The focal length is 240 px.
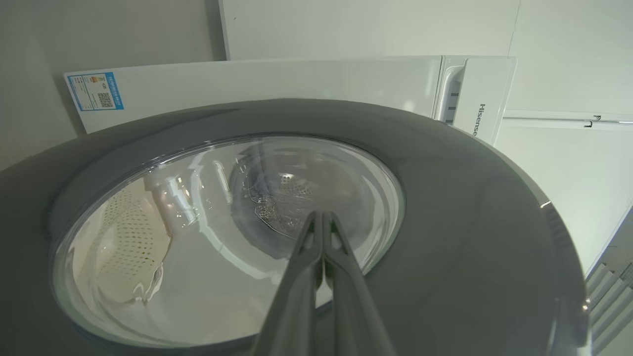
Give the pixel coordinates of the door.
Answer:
(470, 222)

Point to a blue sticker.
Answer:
[94,92]

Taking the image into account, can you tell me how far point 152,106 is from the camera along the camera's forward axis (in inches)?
16.73
